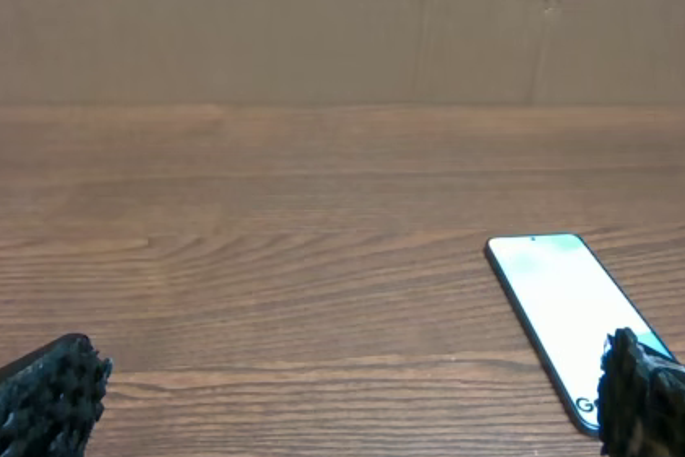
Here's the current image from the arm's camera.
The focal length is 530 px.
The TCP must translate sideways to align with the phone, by 5.4 inches right.
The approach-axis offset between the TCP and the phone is 7.8 inches.
